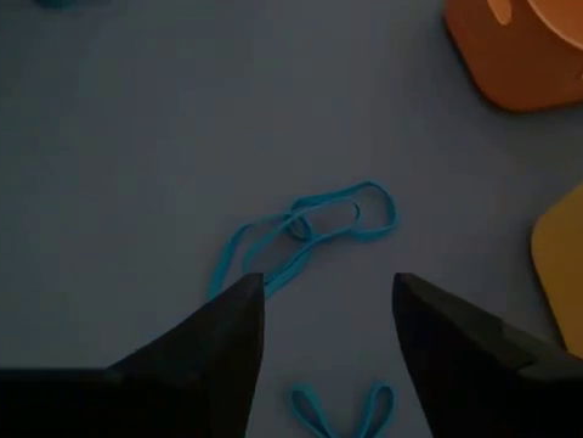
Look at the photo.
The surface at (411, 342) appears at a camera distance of 9.2 cm.
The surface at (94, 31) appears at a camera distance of 27.8 cm.
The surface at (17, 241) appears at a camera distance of 22.2 cm.
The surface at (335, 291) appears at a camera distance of 23.1 cm.
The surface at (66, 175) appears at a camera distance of 23.9 cm.
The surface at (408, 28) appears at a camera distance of 31.0 cm.
